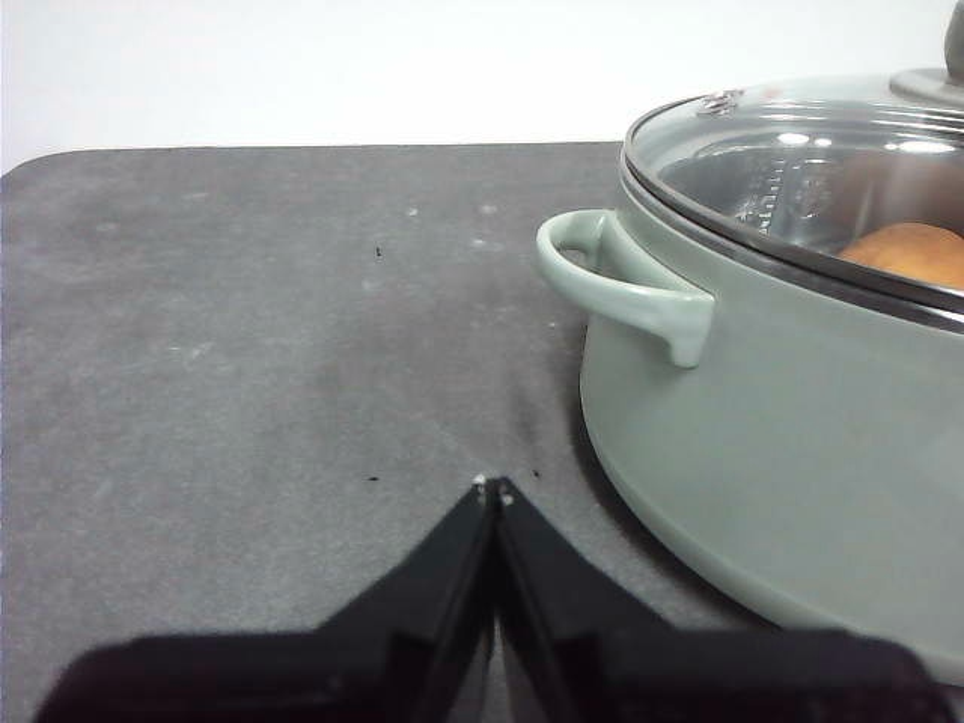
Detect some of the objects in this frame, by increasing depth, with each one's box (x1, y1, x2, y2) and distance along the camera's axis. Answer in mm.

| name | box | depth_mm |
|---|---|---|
| light green pot | [538, 190, 964, 684] | 188 |
| orange round food | [839, 223, 964, 289] | 299 |
| glass pot lid | [624, 3, 964, 313] | 330 |

